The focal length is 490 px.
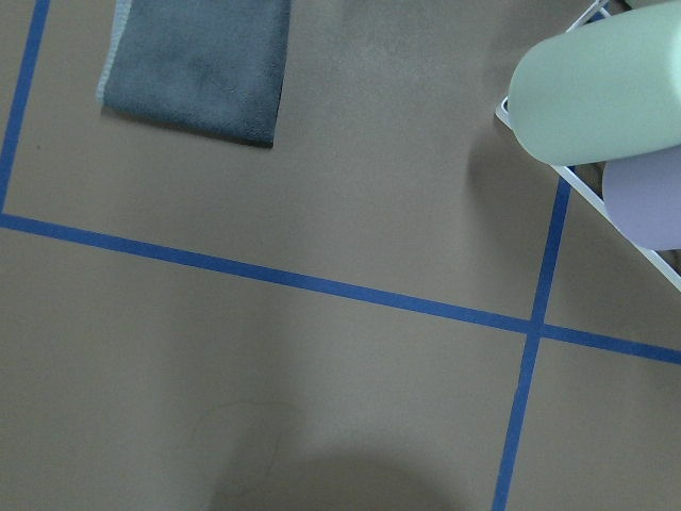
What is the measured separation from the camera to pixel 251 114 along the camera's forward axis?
34.4 centimetres

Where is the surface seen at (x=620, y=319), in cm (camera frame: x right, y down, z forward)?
(20.4, 4.8, 35.9)

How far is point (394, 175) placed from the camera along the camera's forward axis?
35.7 centimetres

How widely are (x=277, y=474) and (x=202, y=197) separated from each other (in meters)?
0.206

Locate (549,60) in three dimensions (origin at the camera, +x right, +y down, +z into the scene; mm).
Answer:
(111, -103, 262)

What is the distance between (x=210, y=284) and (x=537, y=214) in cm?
24.3

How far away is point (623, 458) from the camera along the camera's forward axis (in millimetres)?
359

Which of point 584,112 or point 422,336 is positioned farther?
point 422,336

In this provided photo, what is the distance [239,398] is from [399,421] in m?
0.116

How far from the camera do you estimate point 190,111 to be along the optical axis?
0.345m

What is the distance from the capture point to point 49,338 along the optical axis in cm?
35.1

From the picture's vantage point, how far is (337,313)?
35.5 cm

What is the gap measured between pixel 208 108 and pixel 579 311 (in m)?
0.304

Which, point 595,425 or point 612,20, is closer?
point 612,20

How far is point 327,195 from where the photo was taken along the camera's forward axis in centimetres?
35.5

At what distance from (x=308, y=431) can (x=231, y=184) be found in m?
0.186

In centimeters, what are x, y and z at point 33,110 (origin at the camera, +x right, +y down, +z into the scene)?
(-22.1, -10.3, 35.1)

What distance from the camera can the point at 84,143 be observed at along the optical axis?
35.2cm

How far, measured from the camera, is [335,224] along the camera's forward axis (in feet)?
1.166

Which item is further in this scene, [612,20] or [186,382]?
[186,382]

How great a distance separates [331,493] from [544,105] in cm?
29.1
